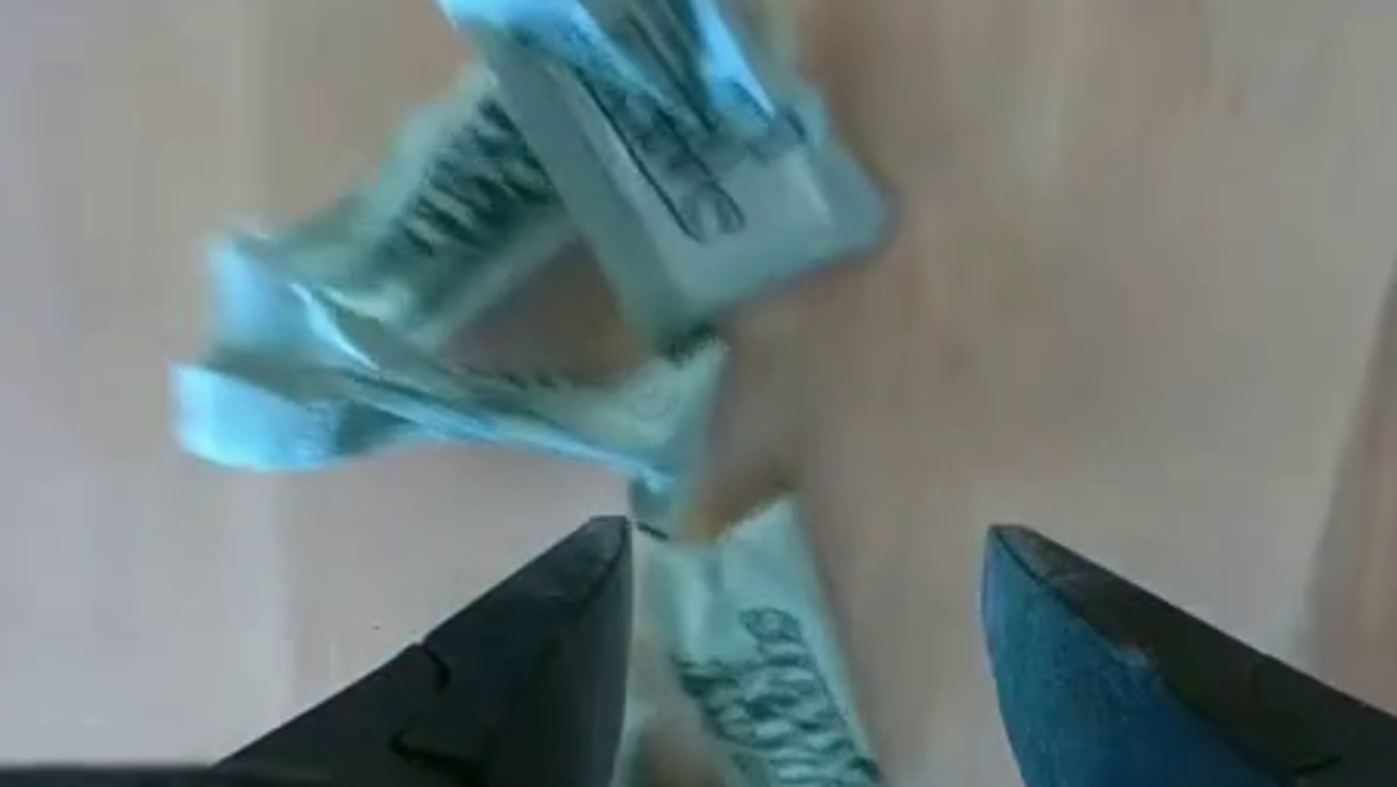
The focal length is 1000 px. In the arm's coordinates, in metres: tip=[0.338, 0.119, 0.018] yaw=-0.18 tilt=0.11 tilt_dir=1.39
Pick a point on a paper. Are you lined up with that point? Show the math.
Paper: at (720, 195)
Going straight down, the gripper lands at: (812, 526)
Offset right in the image ≈ -0.011 m
Offset up in the image ≈ 0.041 m
Image right, in the arm's axes = (cos(yaw), sin(yaw)) = (cos(-0.18), sin(-0.18)) = (0.984, -0.179)
Image up, in the arm's axes = (-sin(yaw), cos(yaw)) = (0.179, 0.984)
Move = offset right * image right + offset up * image up = -0.011 * (0.984, -0.179) + 0.041 * (0.179, 0.984) = (-0.003, 0.042) m
New position = tip + move = (0.338, 0.119) + (-0.003, 0.042) = (0.335, 0.161) m
Distance to move = sqrt((-0.003)^2 + 0.042^2) = 0.042 m
Lined up (within 0.02 m)? 0.042 >= 0.02, so no
